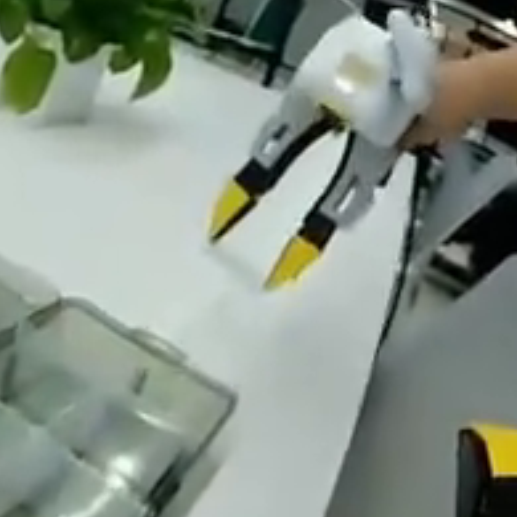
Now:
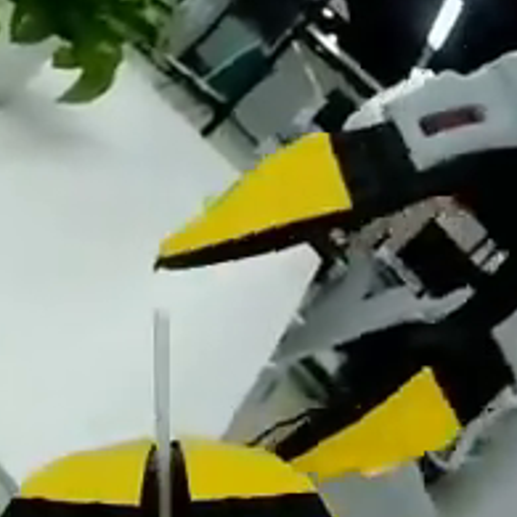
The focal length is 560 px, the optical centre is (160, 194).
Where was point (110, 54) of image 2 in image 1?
[158, 41]
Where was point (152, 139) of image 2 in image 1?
[222, 104]
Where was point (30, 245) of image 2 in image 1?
[160, 222]
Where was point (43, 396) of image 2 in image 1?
[223, 332]
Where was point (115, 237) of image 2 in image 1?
hidden
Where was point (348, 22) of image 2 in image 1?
out of view
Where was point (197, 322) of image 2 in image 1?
hidden
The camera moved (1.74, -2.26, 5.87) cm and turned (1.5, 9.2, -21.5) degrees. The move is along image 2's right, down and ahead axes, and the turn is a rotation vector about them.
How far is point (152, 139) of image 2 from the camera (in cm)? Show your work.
In image 1: (222, 104)
Lens distortion: small
With the camera's turn undone = (222, 104) rotated by (-1.5, -9.2, 21.5) degrees = (159, 131)
Shift in y = 131 - 139 = -8 px, too small to triangulate
Depth by eye ≈ 126.3 cm
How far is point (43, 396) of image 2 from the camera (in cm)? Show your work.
In image 1: (223, 332)
Lens distortion: too large to triangulate
Depth by eye ≈ 35.9 cm
